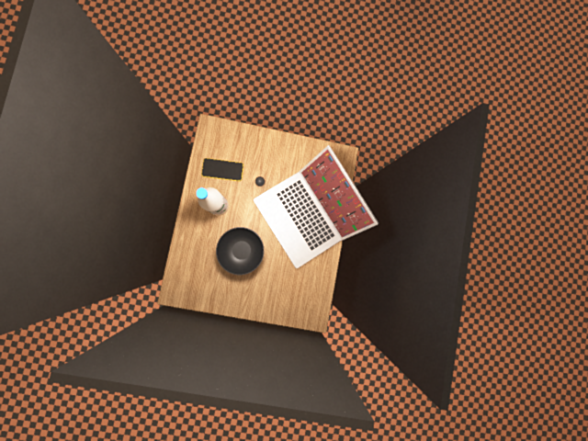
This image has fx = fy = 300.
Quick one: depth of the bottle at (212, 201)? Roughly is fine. 95 cm
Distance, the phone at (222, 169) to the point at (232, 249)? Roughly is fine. 31 cm
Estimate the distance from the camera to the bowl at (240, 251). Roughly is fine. 116 cm
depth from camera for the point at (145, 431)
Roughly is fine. 185 cm
